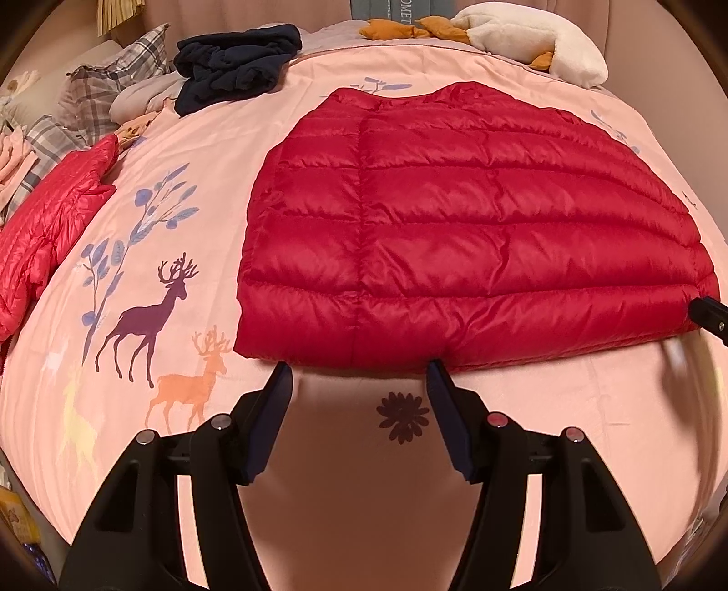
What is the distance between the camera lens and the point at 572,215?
109 millimetres

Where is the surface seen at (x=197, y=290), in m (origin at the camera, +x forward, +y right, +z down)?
(0.182, -0.120, -0.005)

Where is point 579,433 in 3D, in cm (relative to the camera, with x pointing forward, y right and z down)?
(6.0, 6.8, 4.3)

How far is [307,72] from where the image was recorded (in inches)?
17.85

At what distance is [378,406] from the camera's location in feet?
0.436

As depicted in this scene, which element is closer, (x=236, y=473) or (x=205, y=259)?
(x=236, y=473)

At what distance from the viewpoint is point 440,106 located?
6.50 inches

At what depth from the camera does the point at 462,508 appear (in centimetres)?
10.0

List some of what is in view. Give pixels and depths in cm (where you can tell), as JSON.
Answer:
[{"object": "navy garment", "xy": [237, 64]}, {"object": "pink deer-print bedcover", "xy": [150, 255], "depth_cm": 21.1}]

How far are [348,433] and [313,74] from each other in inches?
25.38

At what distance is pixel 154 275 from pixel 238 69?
0.481m

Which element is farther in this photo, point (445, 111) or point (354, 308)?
point (445, 111)

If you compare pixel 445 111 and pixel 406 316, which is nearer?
pixel 406 316

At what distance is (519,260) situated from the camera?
0.355 ft

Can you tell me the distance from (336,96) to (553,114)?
0.231m

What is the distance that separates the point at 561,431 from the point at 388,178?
0.547 feet

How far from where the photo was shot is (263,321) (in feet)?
0.385

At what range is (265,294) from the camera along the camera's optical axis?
0.387 feet
